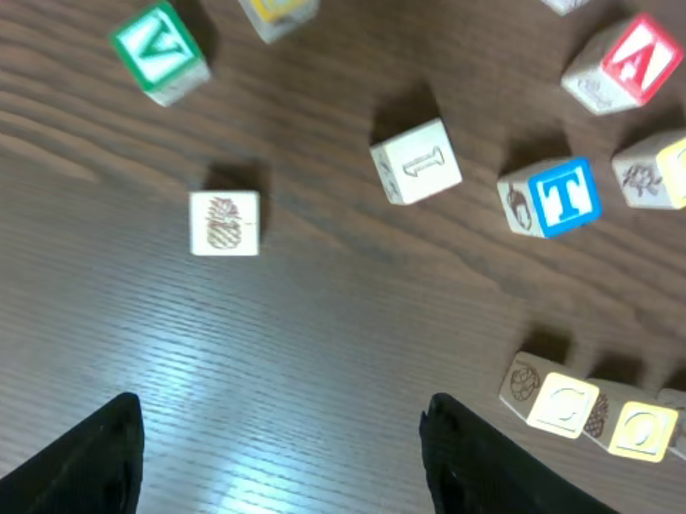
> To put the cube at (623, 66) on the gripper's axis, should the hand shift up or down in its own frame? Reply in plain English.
In the tool frame, pointing straight at the cube at (623, 66) requires the gripper to move up.
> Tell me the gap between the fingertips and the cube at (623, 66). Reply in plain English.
Straight-line range from the fingertips to the cube at (623, 66): 23 cm.
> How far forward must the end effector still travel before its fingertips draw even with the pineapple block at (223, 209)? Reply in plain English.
The approach depth from the fingertips to the pineapple block at (223, 209) is about 13 cm.
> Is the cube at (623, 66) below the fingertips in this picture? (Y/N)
N.
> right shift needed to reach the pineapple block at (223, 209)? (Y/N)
N.
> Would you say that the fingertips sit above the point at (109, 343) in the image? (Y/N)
N.
